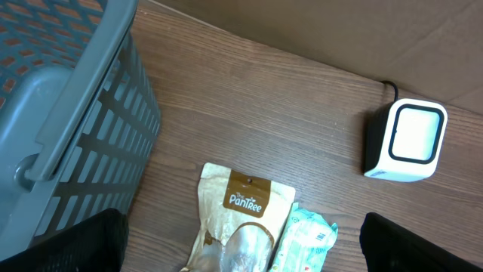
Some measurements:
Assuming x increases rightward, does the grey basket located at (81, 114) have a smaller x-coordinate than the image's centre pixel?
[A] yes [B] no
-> A
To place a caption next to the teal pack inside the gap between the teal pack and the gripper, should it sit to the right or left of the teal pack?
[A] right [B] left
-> B
